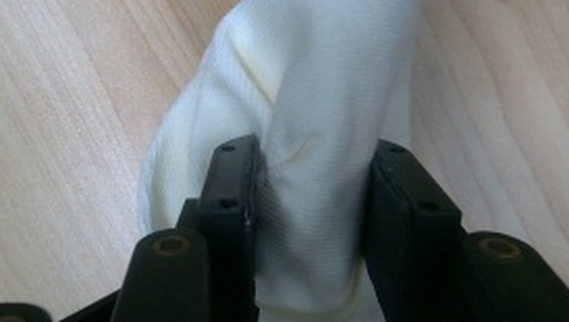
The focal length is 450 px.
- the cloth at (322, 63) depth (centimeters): 9.3
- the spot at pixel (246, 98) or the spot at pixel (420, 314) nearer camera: spot at pixel (420, 314)
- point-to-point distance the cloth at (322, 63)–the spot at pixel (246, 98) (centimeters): 2.7
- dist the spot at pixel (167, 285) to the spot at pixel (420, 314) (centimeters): 4.5
